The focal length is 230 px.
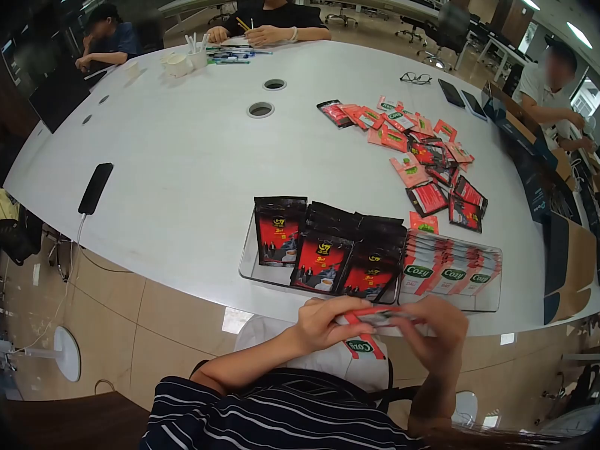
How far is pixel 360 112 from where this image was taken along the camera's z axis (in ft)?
1.573

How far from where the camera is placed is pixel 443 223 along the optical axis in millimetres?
384

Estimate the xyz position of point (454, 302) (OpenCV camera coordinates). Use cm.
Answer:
(28.0, 14.1, 33.0)

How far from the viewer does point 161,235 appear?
0.350 m

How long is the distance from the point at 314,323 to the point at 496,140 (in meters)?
0.800

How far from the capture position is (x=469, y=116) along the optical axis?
0.546 metres

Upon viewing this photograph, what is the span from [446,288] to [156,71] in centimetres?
112.3

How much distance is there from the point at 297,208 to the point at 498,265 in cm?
34.8

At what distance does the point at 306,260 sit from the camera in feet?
1.009

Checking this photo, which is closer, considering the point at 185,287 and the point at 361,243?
the point at 361,243

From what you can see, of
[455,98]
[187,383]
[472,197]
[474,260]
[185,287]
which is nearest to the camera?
[187,383]

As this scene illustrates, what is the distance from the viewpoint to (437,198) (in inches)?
15.72

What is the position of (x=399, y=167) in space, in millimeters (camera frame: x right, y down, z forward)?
(201, -117, 426)

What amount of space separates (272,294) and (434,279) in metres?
0.254

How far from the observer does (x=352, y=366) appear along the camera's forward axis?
44.0 cm

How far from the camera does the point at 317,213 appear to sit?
29.0cm

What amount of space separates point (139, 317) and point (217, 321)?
19.41 inches

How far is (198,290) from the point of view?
0.333 meters

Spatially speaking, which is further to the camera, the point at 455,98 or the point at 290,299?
the point at 455,98

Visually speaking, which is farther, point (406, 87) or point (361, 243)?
point (406, 87)

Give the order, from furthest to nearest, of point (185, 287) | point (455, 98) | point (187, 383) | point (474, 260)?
point (455, 98) > point (185, 287) > point (474, 260) > point (187, 383)

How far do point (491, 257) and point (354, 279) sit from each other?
0.804 feet

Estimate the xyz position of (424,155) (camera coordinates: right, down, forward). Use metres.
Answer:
(0.274, -0.153, 0.436)
